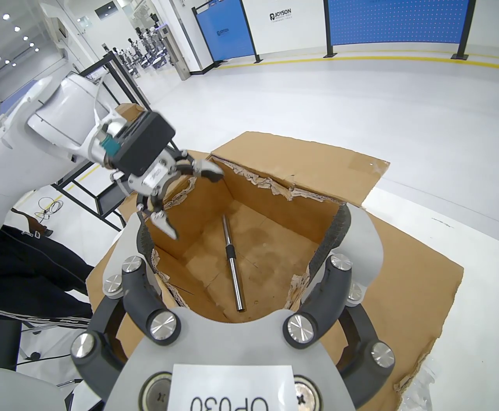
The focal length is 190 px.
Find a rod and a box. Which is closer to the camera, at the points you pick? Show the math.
Rod: pixel (229, 247), depth ≈ 40.8 cm
Box: pixel (281, 192), depth ≈ 31.3 cm
Depths: 31.3 < 40.8
Closer: box
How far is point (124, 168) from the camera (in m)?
0.185
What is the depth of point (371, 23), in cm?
180.3
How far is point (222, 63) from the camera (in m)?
3.877
